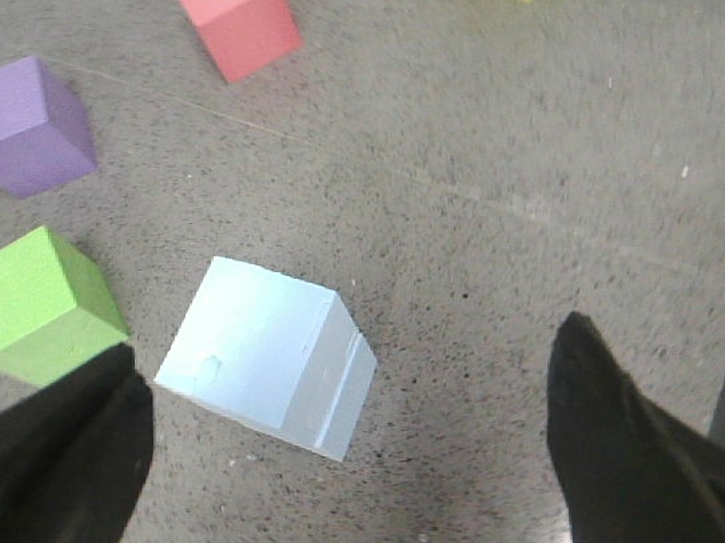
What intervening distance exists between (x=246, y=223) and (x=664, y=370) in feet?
0.87

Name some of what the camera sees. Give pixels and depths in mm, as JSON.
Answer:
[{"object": "top block", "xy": [267, 354], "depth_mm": 268}]

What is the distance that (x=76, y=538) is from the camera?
0.08m

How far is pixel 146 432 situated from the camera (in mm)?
104

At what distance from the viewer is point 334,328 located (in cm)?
28.6

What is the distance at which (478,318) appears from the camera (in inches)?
15.06

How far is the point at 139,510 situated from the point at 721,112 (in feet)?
1.38

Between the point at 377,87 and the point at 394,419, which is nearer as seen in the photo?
the point at 394,419

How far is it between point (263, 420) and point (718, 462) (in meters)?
0.20

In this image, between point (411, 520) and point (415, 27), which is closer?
point (411, 520)

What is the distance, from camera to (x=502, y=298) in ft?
1.26

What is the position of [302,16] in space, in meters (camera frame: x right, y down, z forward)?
(-0.045, -0.193, 0.492)

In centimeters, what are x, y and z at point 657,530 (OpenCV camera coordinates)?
(3.5, 3.1, 7.9)

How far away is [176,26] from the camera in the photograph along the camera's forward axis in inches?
19.96

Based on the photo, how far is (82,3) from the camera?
21.00 inches

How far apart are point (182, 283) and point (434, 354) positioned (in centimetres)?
16.8

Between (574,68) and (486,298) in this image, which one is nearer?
(486,298)

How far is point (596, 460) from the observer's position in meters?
0.09
